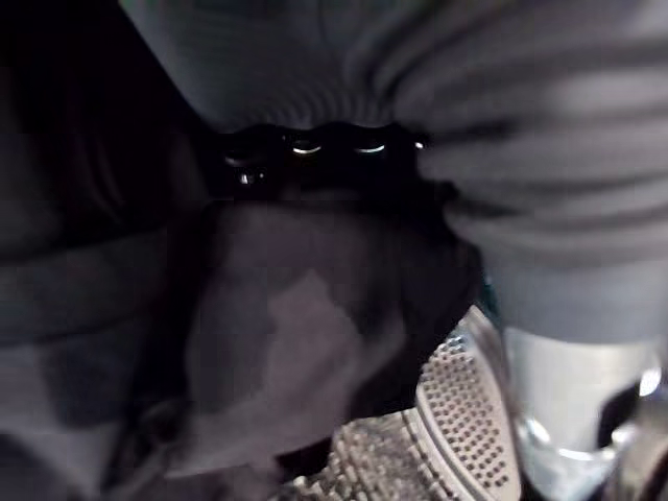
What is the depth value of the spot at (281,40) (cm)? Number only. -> 6.1
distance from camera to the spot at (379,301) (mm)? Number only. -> 107
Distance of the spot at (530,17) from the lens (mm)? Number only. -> 46
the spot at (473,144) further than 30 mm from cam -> Yes
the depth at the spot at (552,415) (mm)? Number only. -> 81
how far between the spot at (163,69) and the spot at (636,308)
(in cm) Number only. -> 11.7
